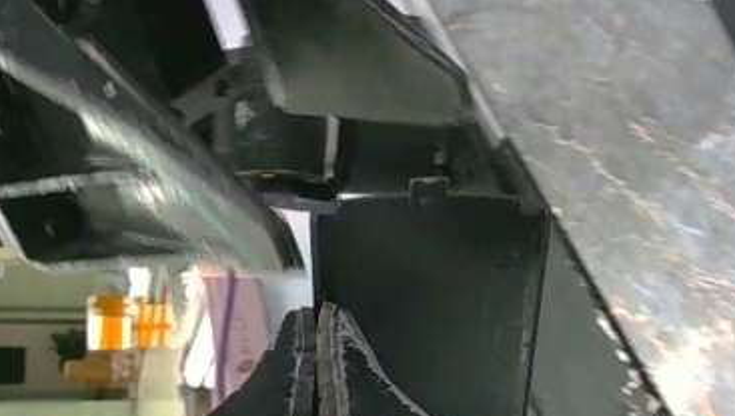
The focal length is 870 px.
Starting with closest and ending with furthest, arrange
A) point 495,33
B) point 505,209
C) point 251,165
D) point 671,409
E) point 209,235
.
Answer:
point 505,209 < point 209,235 < point 671,409 < point 251,165 < point 495,33

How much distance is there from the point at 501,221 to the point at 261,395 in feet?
0.183

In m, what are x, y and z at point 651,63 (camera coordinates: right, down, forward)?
(0.113, -0.058, 0.353)

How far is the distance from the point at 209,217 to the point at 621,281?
22.9 centimetres

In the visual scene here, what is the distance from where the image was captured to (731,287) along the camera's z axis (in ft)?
1.010

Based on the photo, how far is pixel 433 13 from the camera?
21.54 inches

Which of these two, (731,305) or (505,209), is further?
(731,305)

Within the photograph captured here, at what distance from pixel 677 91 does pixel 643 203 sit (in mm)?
46

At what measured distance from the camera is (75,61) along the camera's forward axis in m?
0.182

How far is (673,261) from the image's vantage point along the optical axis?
1.099 feet

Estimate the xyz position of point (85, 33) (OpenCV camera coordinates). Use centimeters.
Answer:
(-7.5, -4.6, 22.5)

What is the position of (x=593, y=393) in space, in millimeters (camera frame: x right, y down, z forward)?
(96, 79, 371)

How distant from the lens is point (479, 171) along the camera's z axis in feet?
1.518

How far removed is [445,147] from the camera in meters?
0.483

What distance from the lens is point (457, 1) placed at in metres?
0.517

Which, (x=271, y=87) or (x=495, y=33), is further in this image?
(x=495, y=33)

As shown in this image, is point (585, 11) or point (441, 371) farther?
point (585, 11)

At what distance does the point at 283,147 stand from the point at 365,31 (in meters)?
0.210

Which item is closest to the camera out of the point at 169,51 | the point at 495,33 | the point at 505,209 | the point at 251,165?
the point at 505,209

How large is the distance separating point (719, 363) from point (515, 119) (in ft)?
0.582

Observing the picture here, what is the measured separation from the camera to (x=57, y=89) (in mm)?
179

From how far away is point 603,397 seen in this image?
1.200ft

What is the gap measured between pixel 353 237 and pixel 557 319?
27.7 centimetres
